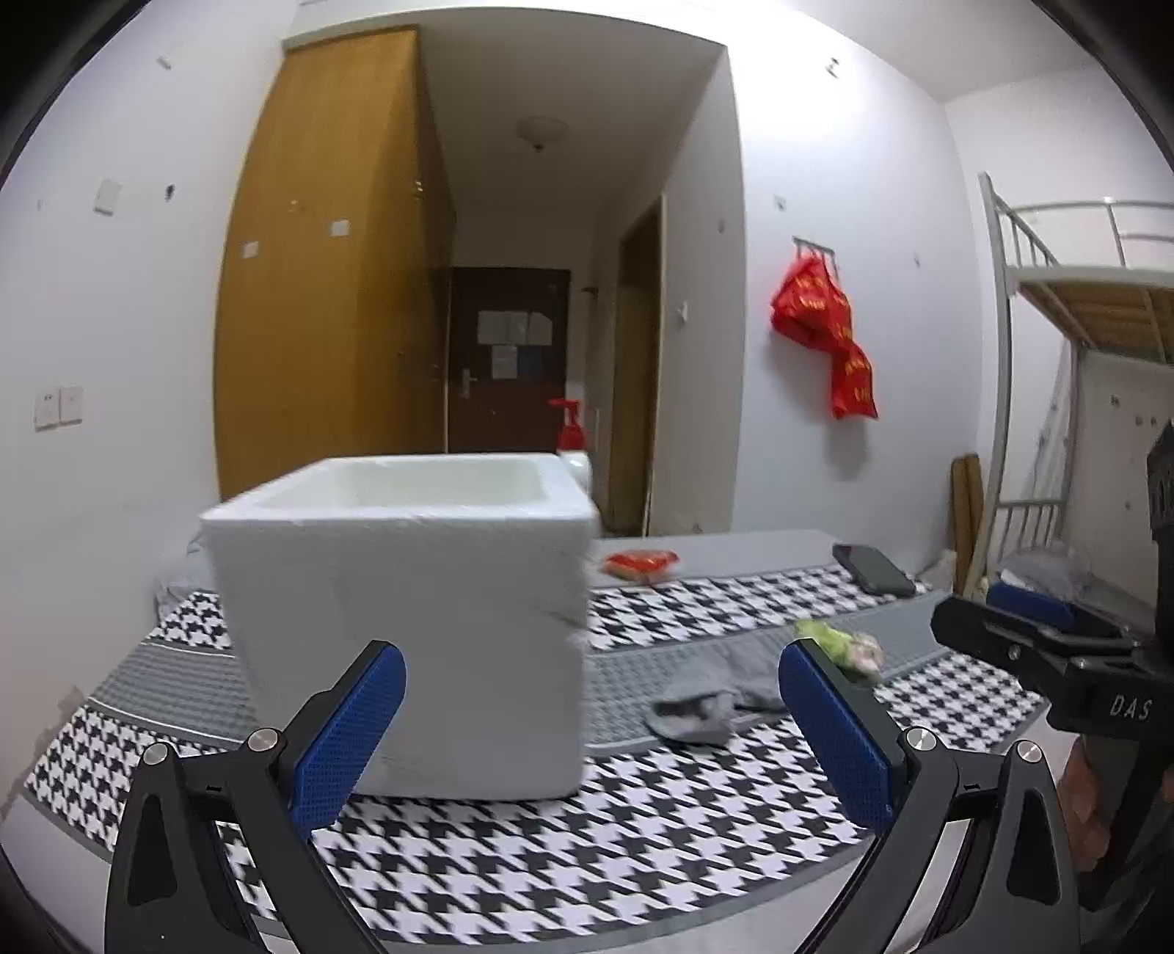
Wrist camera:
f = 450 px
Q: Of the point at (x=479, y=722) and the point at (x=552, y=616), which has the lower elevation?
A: The point at (x=479, y=722) is lower.
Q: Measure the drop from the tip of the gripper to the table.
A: I'd estimate 5.6 inches.
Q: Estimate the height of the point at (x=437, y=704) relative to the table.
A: It's 3.0 inches up.
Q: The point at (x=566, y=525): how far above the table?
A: Its height is 6.3 inches.
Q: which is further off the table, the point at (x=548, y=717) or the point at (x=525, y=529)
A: It's the point at (x=525, y=529).
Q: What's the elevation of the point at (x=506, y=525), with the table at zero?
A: Its height is 6.3 inches.
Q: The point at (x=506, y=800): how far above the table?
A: Its height is 0.0 inches.
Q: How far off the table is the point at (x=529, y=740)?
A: Its height is 2.0 inches.
